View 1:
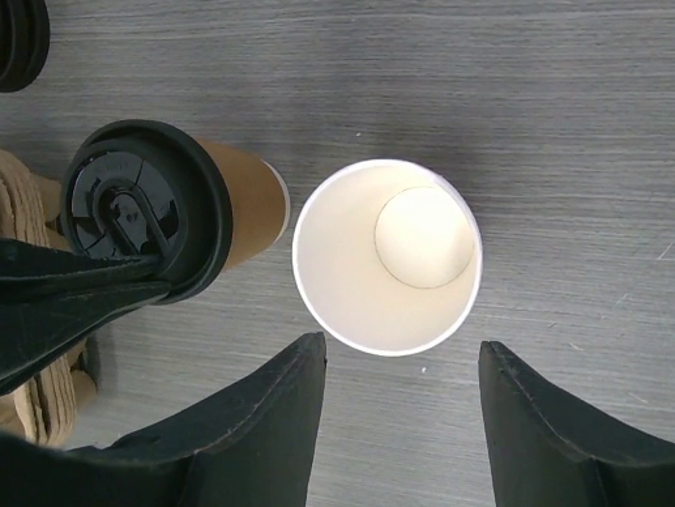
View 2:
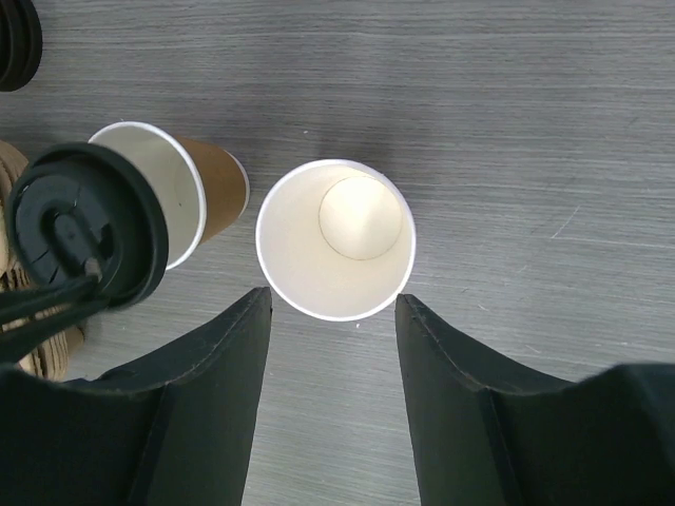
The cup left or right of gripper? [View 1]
left
